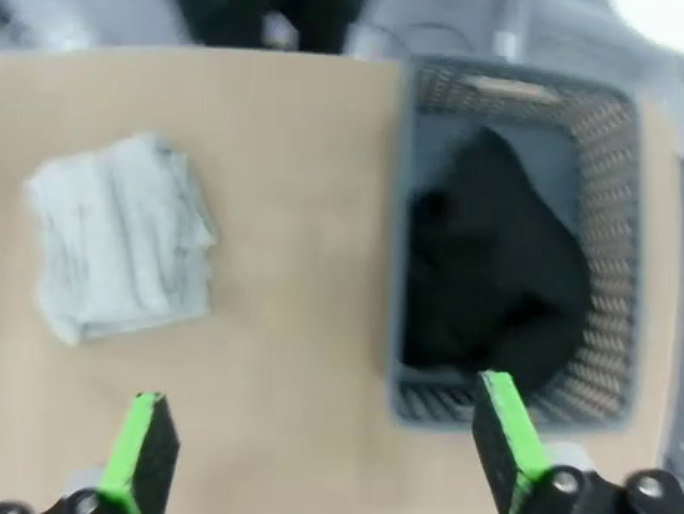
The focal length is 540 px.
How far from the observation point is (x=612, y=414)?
43.0 centimetres

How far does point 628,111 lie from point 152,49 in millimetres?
488

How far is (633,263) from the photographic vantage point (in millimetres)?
427

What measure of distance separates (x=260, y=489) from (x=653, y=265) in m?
0.500

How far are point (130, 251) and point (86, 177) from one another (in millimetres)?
89

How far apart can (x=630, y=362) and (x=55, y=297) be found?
0.534 meters

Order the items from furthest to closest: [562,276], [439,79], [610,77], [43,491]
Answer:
[610,77] > [43,491] > [439,79] > [562,276]

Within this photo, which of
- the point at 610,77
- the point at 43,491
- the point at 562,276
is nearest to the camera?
the point at 562,276

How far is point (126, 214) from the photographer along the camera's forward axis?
18.69 inches

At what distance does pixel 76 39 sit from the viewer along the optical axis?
1.396 meters

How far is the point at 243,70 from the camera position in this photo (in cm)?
53.8

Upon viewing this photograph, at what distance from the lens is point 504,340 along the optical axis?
1.300 ft

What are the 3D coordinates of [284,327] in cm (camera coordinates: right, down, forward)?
(-5.7, 6.9, 52.7)

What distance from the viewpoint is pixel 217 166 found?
1.744ft

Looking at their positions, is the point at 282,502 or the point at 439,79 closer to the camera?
the point at 439,79

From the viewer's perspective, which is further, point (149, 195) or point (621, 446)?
point (621, 446)

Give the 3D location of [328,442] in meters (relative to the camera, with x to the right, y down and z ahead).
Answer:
(-0.014, 0.187, 0.524)

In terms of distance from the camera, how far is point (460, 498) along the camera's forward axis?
52.7 cm

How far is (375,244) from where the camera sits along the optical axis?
536 millimetres

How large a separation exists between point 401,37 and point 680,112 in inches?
37.27

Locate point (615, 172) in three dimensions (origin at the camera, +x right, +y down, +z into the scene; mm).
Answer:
(258, -81, 460)

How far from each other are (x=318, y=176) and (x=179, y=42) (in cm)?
111.4

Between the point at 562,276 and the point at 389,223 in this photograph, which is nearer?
the point at 562,276
